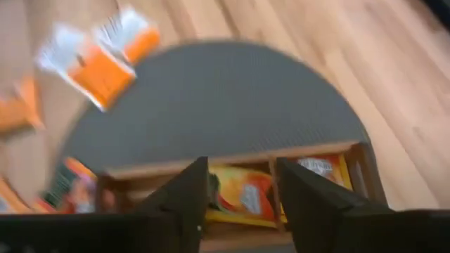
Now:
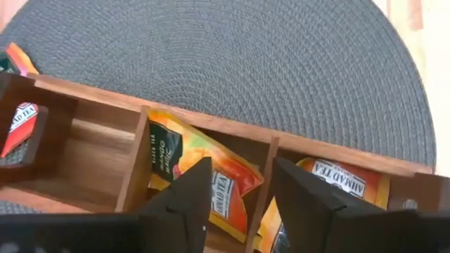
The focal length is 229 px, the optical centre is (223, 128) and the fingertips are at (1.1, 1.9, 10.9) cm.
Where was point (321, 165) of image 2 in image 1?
[302, 160]
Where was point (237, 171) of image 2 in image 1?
[258, 182]
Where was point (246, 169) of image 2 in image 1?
[261, 178]
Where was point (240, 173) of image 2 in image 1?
[260, 182]
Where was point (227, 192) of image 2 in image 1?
[256, 196]
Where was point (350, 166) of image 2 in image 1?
[317, 155]
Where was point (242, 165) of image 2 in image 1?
[260, 177]
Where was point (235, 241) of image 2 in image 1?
[272, 227]
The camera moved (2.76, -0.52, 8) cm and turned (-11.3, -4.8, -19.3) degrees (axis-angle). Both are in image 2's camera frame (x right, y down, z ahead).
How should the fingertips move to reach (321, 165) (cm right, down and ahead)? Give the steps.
In image 1: (302, 160)
Lens distortion: small
With the camera's turn undone = (302, 160) rotated by (11.3, 4.8, 19.3) degrees = (314, 144)
Shift in y = 144 − 165 = -21 px
Pixels from centre = 144 − 128 = 16 px
Depth = (focal length × move down − pixels from centre × move ahead) ÷ shift = (229 × (-0.52) − 16 × 8) ÷ (-21) = (-119.08 − 128) ÷ (-21) = -247.08 ÷ (-21) = 11.8 cm
Right of the camera = (x − centre x) × depth ÷ focal length = (321 − 223) × 11.8 ÷ 229 = 5.0 cm
Down from the camera = (y − centre y) × depth ÷ focal length = (165 − 128) × 11.8 ÷ 229 = 1.9 cm
From the fingertips = (right, down, depth) − fingertips = (5.0, 1.9, 11.8) − (1.1, 1.9, 10.9) = (3.9, 0.0, 0.9) cm
Between the fingers? maybe
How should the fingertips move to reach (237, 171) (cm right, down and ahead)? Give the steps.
In image 1: (258, 182)
Lens distortion: small
With the camera's turn undone = (258, 182) rotated by (11.3, 4.8, 19.3) degrees = (264, 149)
Shift in x = 264 − 237 = 27 px
Pixels from centre = 264 − 223 = 41 px
Depth = (focal length × move right − pixels from centre × move ahead) ÷ shift = (229 × 2.76 − 41 × 8) ÷ 27 = (632.04 − 328) ÷ 27 = 304.04 ÷ 27 = 11.3 cm
Right of the camera = (x − centre x) × depth ÷ focal length = (237 − 223) × 11.3 ÷ 229 = 0.7 cm
Down from the camera = (y − centre y) × depth ÷ focal length = (171 − 128) × 11.3 ÷ 229 = 2.1 cm
From the fingertips = (right, down, depth) − fingertips = (0.7, 2.1, 11.3) − (1.1, 1.9, 10.9) = (-0.4, 0.2, 0.4) cm
Between the fingers? yes
